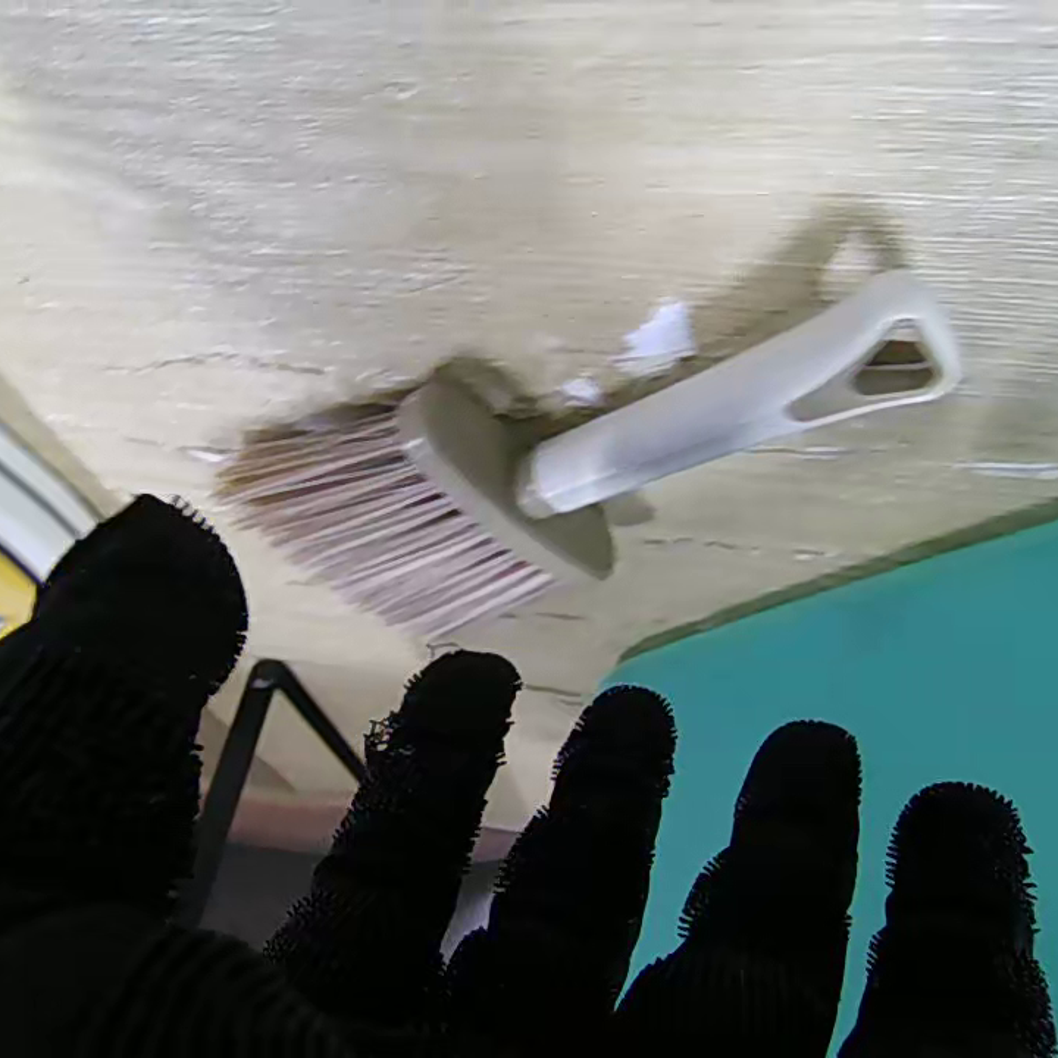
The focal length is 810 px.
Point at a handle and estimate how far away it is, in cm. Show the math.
Position in the image: (775, 391)
Edge pixels: (533, 451), (947, 324)
Apparent size = √((947 − 533)² + (451 − 324)²) = 433 px
Actual size ≈ 8.8 cm
Distance from the camera = focal length × actual size ÷ apparent size = 810 × 8.8 ÷ 433 = 16.5 cm
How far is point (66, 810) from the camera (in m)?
0.059
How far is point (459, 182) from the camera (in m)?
0.154
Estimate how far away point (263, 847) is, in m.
0.564
